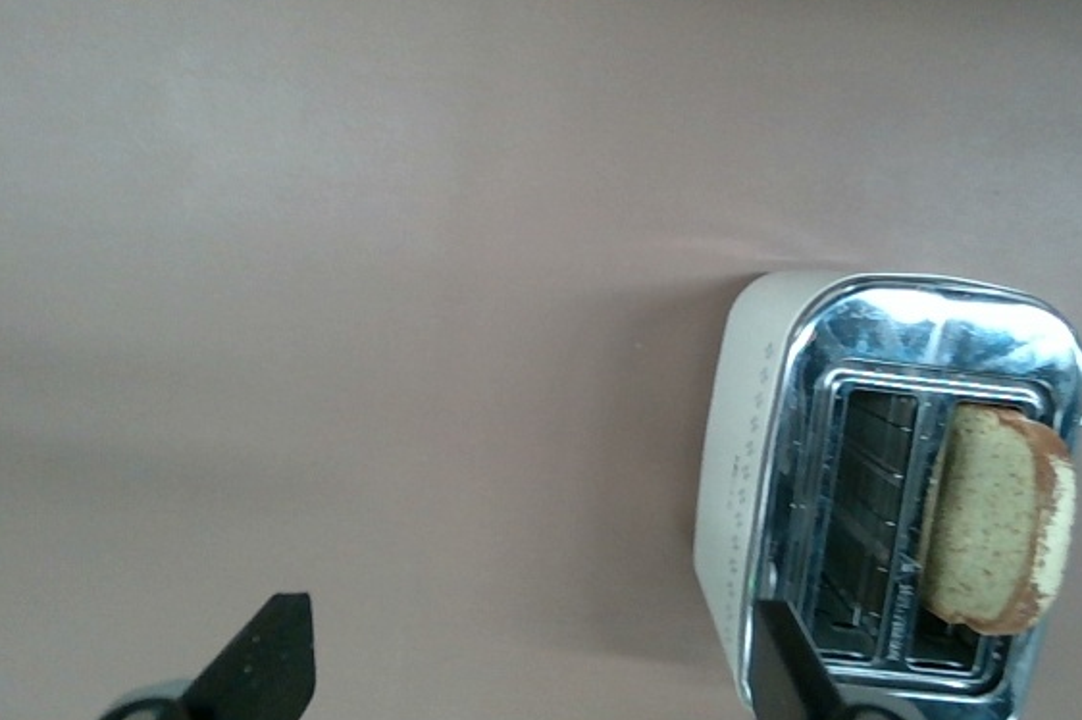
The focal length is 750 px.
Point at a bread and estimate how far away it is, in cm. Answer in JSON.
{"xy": [1000, 505], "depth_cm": 33.9}
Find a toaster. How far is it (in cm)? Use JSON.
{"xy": [846, 374], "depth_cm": 35.6}
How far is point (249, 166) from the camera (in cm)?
51.7
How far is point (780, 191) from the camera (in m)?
0.524
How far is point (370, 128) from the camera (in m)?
0.515
